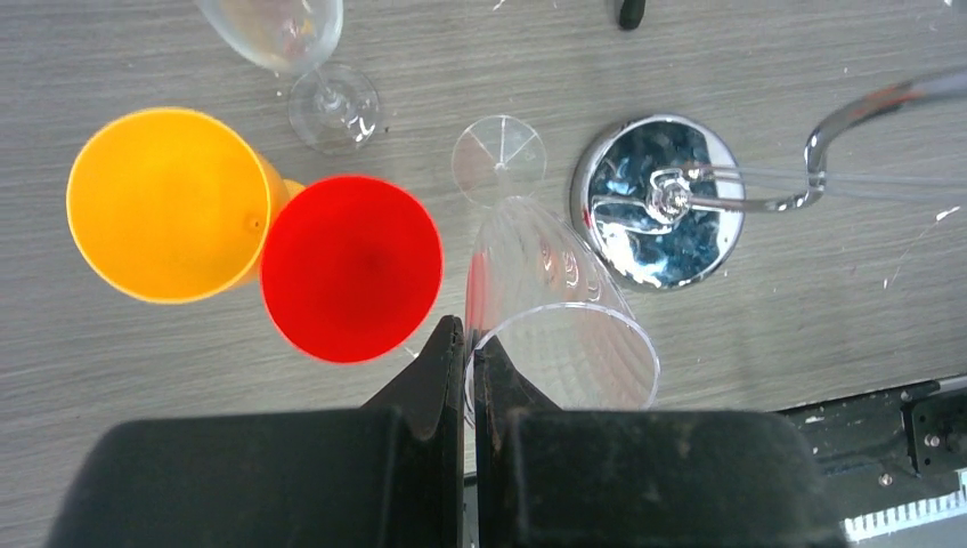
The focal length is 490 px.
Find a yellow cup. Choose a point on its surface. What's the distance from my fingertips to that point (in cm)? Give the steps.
Where the fingertips would meet: at (472, 336), depth ≈ 14.9 cm
Yellow cup: at (179, 196), depth ≈ 26.3 cm
Forward = object depth − fingertip depth = 26.3 − 14.9 = 11.4 cm
Right of the fingertips ≈ -16.0 cm
Down from the fingertips ≈ -6.0 cm
Total distance = √(forward² + right² + down²) = √(11.4² + (-16.0)² + (-6.0)²) = 20.5 cm
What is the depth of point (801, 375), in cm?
43.9
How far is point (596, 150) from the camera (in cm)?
39.2
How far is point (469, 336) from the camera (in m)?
0.133
